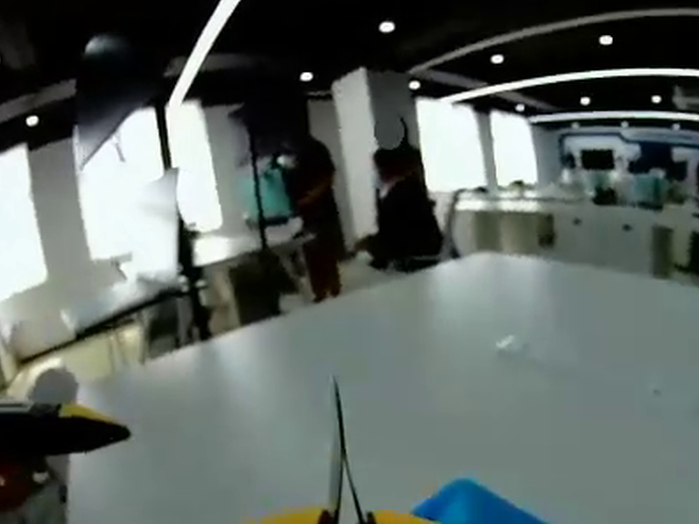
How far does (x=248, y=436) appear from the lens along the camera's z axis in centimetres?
36.9

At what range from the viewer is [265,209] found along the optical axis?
1867 mm

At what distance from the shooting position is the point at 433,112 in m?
4.695

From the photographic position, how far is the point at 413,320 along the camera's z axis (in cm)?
65.7

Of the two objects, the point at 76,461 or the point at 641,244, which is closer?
the point at 76,461

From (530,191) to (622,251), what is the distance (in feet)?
9.697

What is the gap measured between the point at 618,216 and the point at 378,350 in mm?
2257

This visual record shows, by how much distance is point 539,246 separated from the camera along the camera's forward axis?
9.338ft

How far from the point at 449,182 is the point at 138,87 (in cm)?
464.3

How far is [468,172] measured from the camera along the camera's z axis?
504.7 cm

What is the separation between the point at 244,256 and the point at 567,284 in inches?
65.54

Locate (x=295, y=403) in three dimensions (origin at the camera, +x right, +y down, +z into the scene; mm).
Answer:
(-66, 172, 431)

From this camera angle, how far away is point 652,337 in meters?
0.440

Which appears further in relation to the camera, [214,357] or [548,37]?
[548,37]

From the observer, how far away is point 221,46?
9.465 ft

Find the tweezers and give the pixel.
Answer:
(341, 456)

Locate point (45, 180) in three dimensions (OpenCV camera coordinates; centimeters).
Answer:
(-316.2, -103.5, 292.8)

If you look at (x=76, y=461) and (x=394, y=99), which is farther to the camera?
(x=394, y=99)
